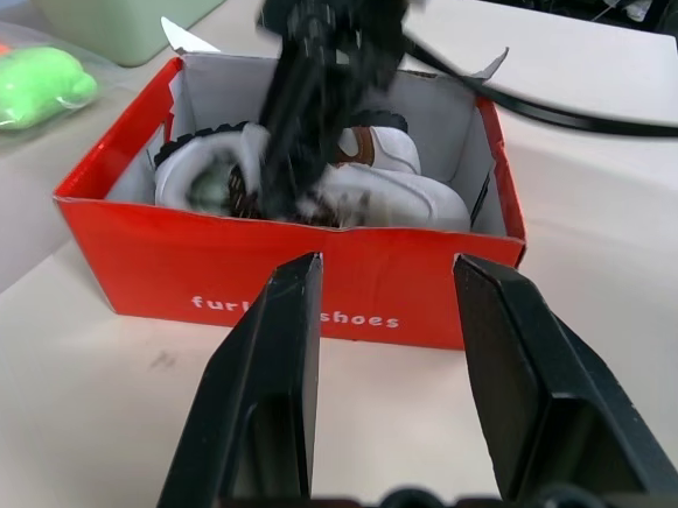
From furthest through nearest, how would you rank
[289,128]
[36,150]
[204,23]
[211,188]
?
[204,23] > [36,150] > [211,188] > [289,128]

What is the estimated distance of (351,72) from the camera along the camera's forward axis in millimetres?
181

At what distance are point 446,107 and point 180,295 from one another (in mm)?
196

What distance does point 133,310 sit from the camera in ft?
0.81

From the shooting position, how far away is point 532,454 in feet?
0.22

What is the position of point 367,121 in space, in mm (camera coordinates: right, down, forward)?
(17, -81, 281)

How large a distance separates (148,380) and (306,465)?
0.18m

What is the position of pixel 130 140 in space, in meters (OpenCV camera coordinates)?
(-0.111, -0.061, 0.245)

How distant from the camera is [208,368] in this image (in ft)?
0.23

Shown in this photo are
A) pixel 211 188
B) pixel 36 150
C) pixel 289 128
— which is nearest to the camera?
pixel 289 128

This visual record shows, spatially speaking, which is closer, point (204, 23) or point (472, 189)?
point (472, 189)

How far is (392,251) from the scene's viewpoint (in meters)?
0.20

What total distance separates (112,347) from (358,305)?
126 mm

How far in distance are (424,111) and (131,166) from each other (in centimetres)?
17.9

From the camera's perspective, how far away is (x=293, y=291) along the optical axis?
7.7cm

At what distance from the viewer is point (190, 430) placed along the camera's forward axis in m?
0.06

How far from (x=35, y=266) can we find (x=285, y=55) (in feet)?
0.66

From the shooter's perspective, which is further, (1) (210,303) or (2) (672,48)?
(2) (672,48)

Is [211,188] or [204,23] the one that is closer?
[211,188]

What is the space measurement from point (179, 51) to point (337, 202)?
0.553ft

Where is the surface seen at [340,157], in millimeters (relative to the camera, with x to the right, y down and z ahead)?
(1, -56, 269)

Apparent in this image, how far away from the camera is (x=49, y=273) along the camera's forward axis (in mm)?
266

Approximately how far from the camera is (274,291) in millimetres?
78
